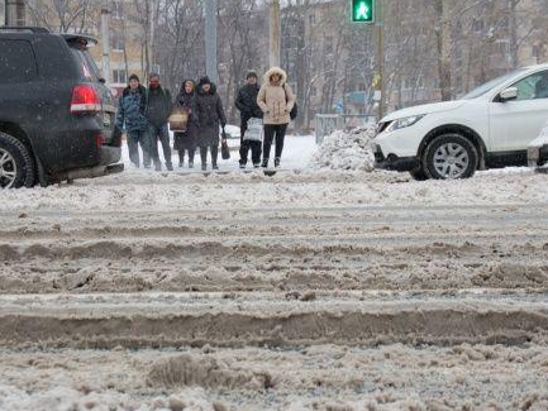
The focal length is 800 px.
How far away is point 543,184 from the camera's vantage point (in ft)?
29.6

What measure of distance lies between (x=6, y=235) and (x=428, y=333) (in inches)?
143

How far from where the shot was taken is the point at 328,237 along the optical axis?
589 cm

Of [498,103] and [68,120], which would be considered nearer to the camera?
[68,120]

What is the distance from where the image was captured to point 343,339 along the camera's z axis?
3.50 m

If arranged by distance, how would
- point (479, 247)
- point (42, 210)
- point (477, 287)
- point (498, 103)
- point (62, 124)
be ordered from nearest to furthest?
point (477, 287) < point (479, 247) < point (42, 210) < point (62, 124) < point (498, 103)

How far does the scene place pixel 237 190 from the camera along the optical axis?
29.6 feet

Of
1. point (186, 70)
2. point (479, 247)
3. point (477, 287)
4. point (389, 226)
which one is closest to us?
point (477, 287)

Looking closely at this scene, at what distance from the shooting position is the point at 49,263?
16.4 ft

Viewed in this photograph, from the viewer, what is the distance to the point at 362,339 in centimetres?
350

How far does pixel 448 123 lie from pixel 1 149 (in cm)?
586

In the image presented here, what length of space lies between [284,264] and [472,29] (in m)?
43.1

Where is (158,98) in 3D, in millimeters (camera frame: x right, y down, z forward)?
(-2184, -2039, 15116)

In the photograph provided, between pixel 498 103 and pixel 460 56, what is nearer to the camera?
pixel 498 103

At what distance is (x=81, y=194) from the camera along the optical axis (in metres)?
8.68

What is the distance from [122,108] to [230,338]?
1217 cm

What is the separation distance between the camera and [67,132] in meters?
9.36

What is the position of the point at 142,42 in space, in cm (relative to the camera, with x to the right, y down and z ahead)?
(-891, -1105, 5395)

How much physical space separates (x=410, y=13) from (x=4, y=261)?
1283 inches

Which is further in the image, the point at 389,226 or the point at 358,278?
the point at 389,226

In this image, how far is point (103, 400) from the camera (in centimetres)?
257

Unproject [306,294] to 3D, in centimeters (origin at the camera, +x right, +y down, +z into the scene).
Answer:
(17, 45, 413)

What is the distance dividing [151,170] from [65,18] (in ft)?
140
